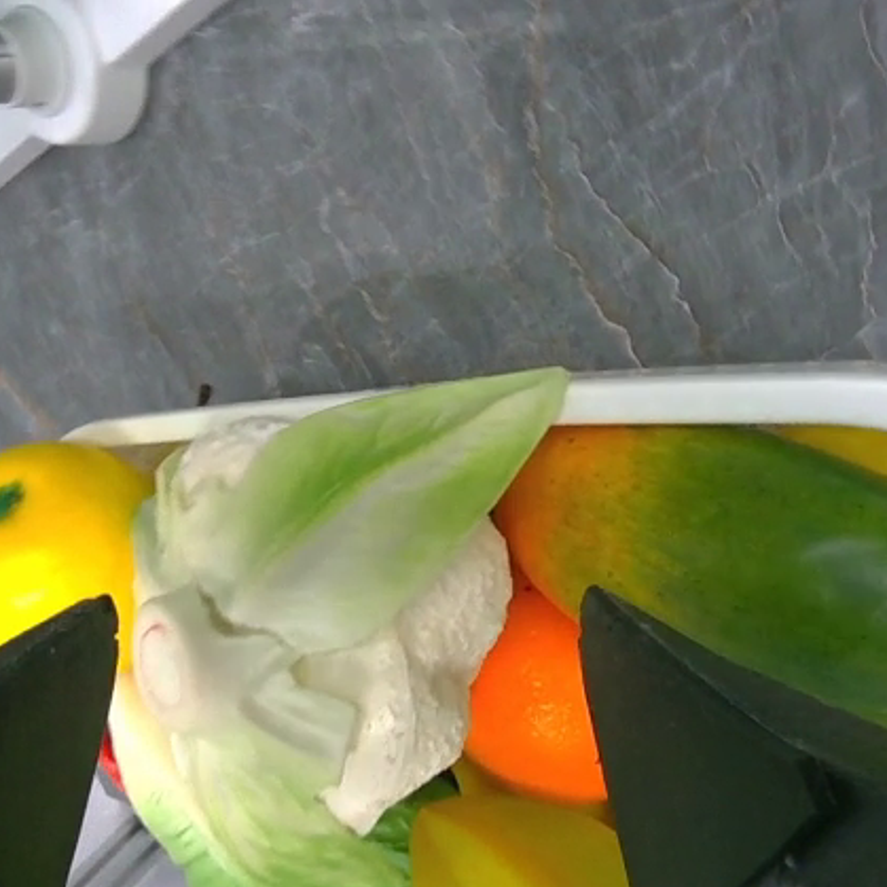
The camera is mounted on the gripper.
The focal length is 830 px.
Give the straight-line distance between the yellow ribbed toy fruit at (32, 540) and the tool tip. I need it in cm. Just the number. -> 13.3
